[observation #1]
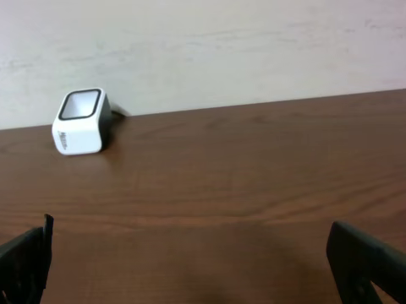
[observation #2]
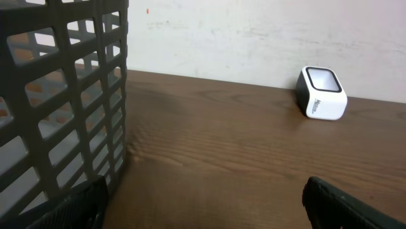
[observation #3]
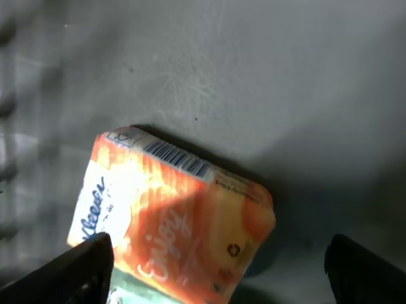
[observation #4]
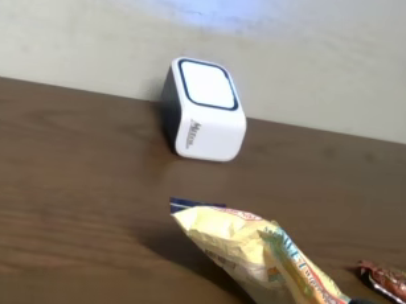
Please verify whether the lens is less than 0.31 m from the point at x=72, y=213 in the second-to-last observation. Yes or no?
yes
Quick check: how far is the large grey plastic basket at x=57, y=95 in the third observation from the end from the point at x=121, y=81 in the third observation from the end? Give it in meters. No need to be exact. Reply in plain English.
Straight-line distance, the large grey plastic basket at x=57, y=95 in the third observation from the end to the point at x=121, y=81 in the third observation from the end: 0.09 m.
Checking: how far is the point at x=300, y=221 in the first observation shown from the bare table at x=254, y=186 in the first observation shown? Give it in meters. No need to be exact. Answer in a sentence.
Taking depth into account, the point at x=300, y=221 in the first observation shown and the bare table at x=254, y=186 in the first observation shown are 0.08 m apart.
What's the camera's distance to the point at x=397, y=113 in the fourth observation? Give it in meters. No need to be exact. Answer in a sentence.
From where the picture was taken, the point at x=397, y=113 in the fourth observation is about 0.82 m away.
